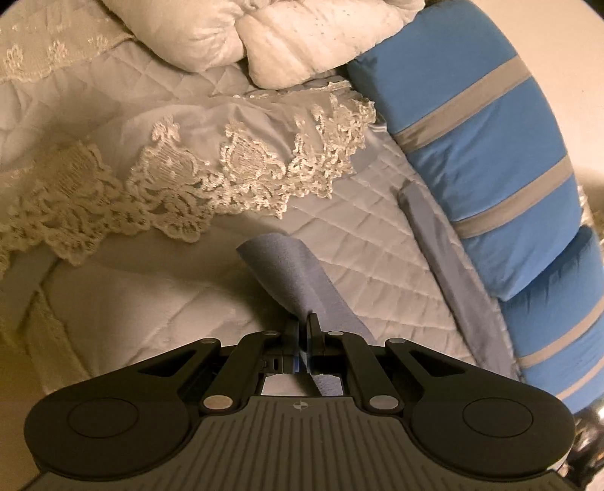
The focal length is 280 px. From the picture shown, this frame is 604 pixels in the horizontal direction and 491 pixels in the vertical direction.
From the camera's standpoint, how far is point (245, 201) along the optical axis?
0.208m

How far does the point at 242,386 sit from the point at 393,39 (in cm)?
49.9

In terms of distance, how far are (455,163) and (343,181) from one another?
24.9 cm

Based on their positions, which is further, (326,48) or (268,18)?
(326,48)

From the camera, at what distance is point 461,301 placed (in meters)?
0.397

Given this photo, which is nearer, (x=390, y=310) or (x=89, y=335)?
(x=89, y=335)

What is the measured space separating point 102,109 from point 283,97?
20.1 cm

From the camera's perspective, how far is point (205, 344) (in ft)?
0.294

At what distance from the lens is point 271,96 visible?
30.4 cm

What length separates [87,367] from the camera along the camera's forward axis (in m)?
0.118

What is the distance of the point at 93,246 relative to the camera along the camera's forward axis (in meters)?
0.140

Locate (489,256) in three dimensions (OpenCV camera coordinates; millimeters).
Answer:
(374, 5, 464)

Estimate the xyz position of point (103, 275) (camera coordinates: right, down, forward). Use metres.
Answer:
(-0.120, 0.013, 0.140)

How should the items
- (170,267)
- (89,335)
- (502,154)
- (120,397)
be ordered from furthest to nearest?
(502,154) → (170,267) → (89,335) → (120,397)

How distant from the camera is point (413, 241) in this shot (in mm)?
378

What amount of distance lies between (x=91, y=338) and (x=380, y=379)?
6.10 inches

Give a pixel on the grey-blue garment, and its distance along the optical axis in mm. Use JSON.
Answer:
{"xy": [279, 264], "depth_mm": 156}

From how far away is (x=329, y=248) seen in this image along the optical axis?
0.257 metres
